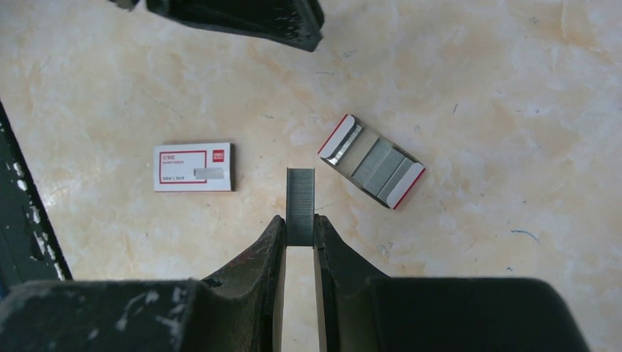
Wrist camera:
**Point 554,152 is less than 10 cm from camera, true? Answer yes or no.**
no

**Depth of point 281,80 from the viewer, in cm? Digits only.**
25.9

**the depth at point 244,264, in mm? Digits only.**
87

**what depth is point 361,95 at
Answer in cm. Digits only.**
24.8

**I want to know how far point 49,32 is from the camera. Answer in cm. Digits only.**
29.7

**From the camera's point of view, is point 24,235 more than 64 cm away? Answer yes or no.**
no

